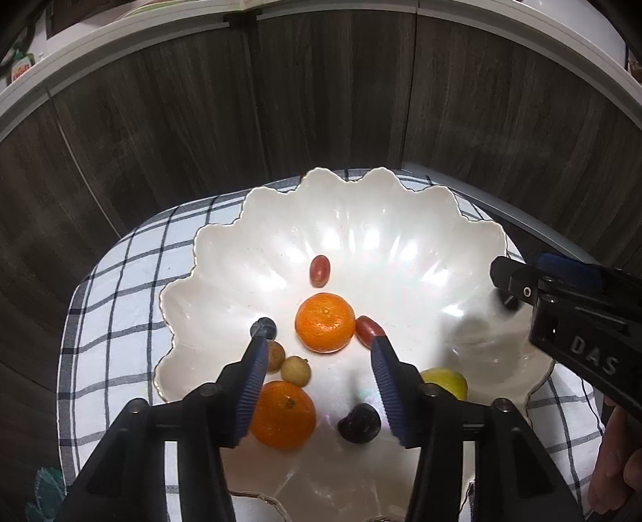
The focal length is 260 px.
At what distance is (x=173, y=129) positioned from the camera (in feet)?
1.34

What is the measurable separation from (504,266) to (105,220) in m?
0.57

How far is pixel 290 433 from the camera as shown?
127 mm

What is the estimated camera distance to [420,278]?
23.3 cm

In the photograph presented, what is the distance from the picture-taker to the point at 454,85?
314 millimetres

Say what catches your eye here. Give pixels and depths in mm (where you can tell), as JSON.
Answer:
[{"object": "white scalloped bowl", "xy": [406, 226], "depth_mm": 241}, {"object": "checked cloth", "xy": [114, 309], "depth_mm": 221}, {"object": "dark plum", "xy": [359, 423], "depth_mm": 138}, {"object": "yellow fruit", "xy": [445, 381]}, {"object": "blueberry", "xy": [264, 326], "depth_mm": 195}]

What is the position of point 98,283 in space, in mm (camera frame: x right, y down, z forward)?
(-295, 25, 243)

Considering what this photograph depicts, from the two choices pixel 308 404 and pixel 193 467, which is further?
pixel 308 404

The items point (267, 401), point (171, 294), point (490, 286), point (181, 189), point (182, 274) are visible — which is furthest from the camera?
point (181, 189)

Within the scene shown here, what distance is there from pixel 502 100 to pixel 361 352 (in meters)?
0.44

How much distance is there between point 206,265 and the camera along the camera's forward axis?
0.637 ft

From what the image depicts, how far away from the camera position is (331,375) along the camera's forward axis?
0.593 feet

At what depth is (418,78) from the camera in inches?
13.44

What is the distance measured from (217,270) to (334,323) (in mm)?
106

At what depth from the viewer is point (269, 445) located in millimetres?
126

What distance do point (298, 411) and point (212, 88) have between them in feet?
1.98

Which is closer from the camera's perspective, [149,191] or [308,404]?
[308,404]

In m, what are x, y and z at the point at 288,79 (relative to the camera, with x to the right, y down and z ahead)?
(-0.071, -0.409, 0.467)
